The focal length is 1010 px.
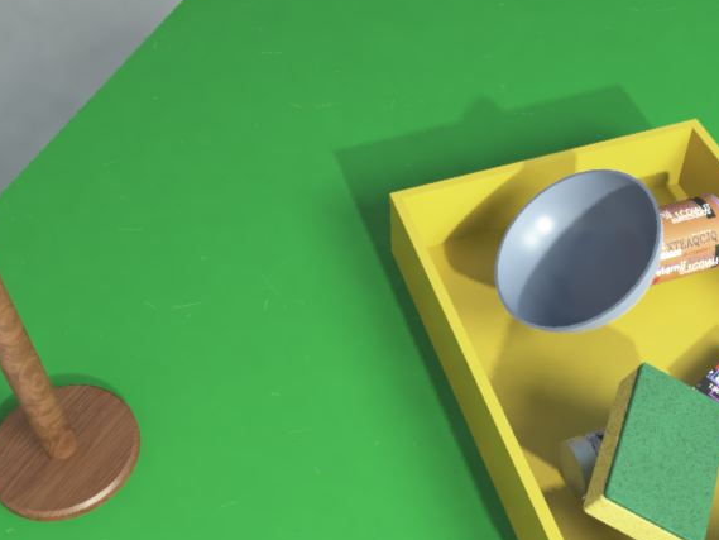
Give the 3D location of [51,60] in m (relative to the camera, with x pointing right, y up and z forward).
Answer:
(-0.703, 0.478, 2.308)

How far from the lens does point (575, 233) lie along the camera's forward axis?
2.820 feet

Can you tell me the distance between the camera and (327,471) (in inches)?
31.30

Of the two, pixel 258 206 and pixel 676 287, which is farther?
pixel 258 206

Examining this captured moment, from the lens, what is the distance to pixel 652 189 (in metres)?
0.978

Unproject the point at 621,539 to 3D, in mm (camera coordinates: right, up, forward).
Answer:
(193, -198, 742)

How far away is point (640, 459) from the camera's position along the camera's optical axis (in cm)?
68.2

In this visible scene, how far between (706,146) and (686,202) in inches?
2.79

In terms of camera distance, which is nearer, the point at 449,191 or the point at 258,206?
the point at 449,191

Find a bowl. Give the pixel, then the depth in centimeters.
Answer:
[580, 252], 85.6 centimeters

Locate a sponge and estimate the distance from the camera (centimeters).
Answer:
[658, 462], 68.5 centimeters

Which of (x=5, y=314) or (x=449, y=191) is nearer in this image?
(x=5, y=314)

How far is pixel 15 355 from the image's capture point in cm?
69.7

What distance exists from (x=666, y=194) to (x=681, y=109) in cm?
13.5

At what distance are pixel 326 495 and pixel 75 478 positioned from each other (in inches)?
7.68

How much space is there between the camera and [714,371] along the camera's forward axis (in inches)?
31.89

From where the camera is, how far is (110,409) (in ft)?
2.711

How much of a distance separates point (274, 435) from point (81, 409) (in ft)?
0.525

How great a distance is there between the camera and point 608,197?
83.5cm
